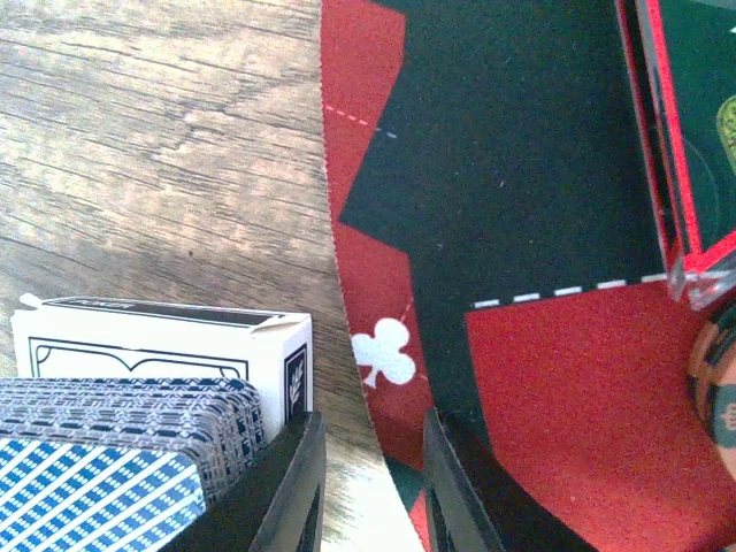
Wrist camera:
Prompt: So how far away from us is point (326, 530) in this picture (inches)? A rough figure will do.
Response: Roughly 4 in.

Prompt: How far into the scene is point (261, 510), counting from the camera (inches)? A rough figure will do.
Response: Roughly 2 in.

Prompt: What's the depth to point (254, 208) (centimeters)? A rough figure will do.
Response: Roughly 10 cm.

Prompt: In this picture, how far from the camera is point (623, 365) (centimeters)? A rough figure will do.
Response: Roughly 8 cm.

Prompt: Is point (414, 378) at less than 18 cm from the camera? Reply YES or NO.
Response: YES.

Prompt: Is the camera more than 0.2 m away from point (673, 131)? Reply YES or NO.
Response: NO.

